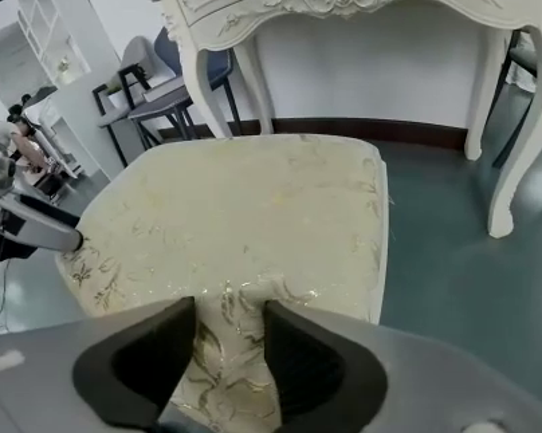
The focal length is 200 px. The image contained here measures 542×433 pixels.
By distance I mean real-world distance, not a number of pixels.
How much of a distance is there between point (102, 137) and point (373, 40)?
5.235 feet

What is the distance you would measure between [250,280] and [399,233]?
62.6 cm

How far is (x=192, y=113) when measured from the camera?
3.738 feet

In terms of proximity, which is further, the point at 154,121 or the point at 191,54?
the point at 154,121

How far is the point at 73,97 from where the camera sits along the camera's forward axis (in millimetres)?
767

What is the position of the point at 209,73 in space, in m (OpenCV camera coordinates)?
(-0.245, -0.635, 0.742)

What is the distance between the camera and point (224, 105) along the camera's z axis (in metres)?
1.027

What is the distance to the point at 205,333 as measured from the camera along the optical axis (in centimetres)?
10.6

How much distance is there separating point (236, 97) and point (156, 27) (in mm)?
637

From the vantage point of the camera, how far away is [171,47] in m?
0.710

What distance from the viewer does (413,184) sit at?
2.248 ft

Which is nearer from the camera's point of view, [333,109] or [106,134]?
[333,109]

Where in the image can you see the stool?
(258, 216)

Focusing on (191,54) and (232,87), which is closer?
(191,54)

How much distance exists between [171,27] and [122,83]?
543mm

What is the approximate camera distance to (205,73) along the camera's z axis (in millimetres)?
525

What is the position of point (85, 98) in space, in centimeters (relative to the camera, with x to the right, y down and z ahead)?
(-116.4, -77.1, 83.7)

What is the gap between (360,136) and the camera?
2.907ft
